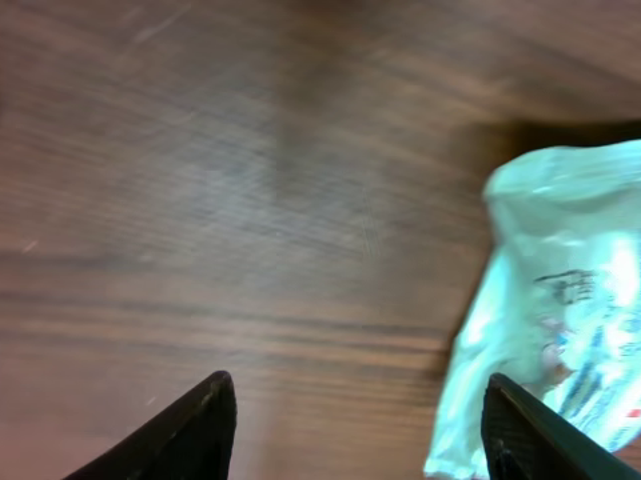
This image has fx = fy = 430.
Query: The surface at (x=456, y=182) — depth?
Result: ~0.108 meters
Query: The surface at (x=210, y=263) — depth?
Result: ~0.131 meters
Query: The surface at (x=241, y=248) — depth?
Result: ~0.127 meters
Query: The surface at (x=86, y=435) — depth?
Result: ~0.205 meters
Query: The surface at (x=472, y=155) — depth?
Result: ~0.103 meters
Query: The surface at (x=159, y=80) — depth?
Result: ~0.097 meters
